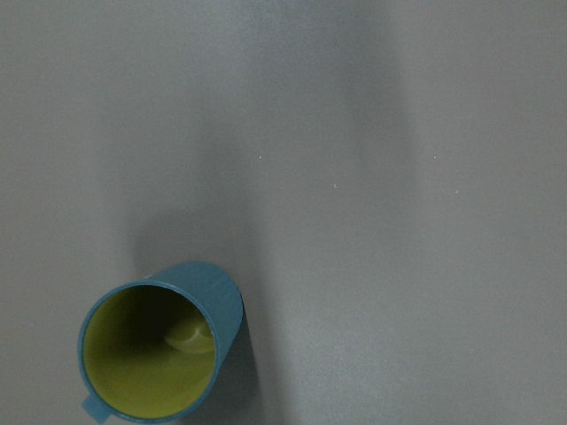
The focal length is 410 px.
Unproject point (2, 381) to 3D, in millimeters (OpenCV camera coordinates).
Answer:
(-238, 143, 342)

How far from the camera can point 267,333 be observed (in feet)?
1.062

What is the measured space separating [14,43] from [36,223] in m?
0.148

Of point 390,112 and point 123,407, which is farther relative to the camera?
point 390,112

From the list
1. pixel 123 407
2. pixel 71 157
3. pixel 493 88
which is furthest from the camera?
pixel 71 157

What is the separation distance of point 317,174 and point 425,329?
0.145m

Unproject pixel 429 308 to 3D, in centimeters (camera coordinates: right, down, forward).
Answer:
(11.0, 7.4, 31.3)

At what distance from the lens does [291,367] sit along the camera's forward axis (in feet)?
1.058

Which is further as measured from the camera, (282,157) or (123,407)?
(282,157)

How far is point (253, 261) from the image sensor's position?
32.3cm

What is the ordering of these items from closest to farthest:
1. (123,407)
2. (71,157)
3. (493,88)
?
(123,407) → (493,88) → (71,157)

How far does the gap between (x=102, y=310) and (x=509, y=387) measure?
0.972 ft

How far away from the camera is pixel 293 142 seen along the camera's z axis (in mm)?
317

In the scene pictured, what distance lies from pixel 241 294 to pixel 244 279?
0.040 ft

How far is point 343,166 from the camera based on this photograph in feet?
1.034

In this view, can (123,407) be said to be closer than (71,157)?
Yes

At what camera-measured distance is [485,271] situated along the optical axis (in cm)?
30.9

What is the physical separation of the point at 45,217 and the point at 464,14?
0.364 m

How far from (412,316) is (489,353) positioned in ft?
0.209

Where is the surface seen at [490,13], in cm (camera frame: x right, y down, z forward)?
(15.3, -14.7, 30.3)

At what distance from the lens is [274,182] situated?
0.320 m

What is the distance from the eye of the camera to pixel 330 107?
314 millimetres

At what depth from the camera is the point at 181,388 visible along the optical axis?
10.59 inches
